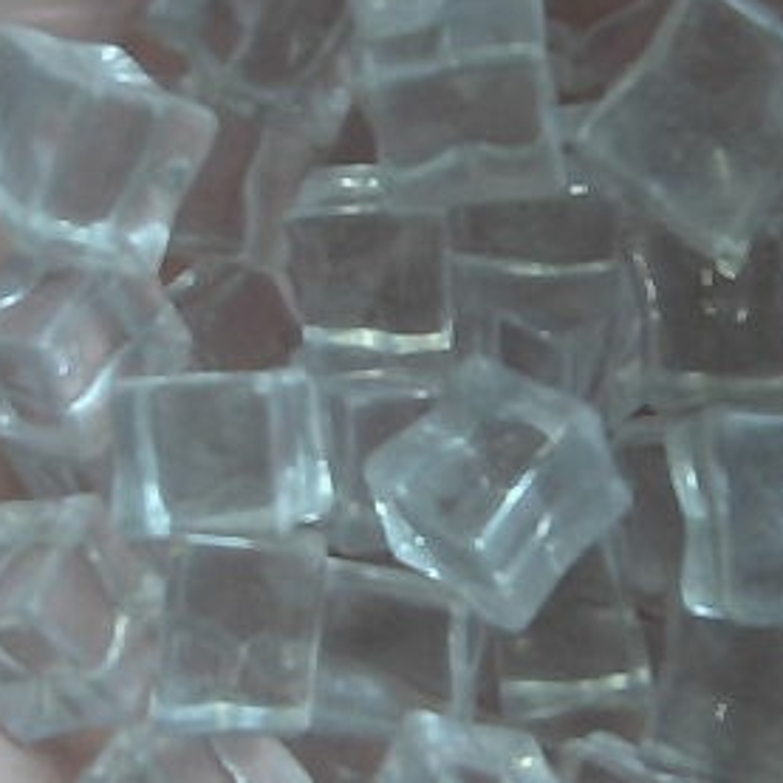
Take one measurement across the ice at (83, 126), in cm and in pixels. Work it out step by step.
True size: about 2.7 cm
Edges: (43, 253), (110, 46)
Apparent size = sqrt((110 - 43)^2 + (253 - 46)^2) = 218 px
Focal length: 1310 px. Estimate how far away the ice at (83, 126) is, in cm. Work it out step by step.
Distance = focal length * true size / apparent size = 1310 * 2.7 / 218 = 16.2 cm
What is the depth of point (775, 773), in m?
0.162
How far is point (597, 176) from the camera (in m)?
0.160
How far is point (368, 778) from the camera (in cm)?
17.2
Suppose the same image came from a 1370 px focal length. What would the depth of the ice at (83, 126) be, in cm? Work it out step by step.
Distance = focal length * true size / apparent size = 1370 * 2.7 / 218 = 17.0 cm
